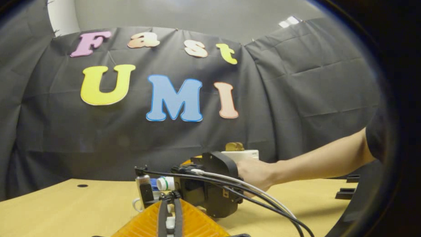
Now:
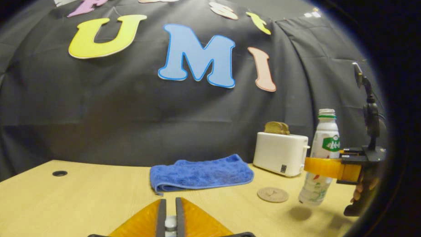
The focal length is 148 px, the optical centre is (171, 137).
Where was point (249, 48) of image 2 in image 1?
[215, 83]
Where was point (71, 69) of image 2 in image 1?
[85, 111]
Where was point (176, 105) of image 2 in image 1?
[160, 138]
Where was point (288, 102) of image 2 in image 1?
[250, 122]
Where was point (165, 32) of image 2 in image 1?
[149, 82]
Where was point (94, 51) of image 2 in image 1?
[101, 100]
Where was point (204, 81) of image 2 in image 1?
[179, 119]
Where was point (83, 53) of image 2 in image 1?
[93, 100]
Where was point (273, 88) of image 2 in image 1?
[235, 115]
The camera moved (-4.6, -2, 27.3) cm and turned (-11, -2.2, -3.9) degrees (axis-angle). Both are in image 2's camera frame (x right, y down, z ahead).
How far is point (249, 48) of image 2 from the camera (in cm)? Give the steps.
Match in image 1: (215, 83)
Lens distortion: too large to triangulate
Depth by eye ≈ 55.2 cm
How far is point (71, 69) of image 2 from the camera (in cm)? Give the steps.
Match in image 1: (85, 111)
Lens distortion: too large to triangulate
Depth by eye ≈ 44.3 cm
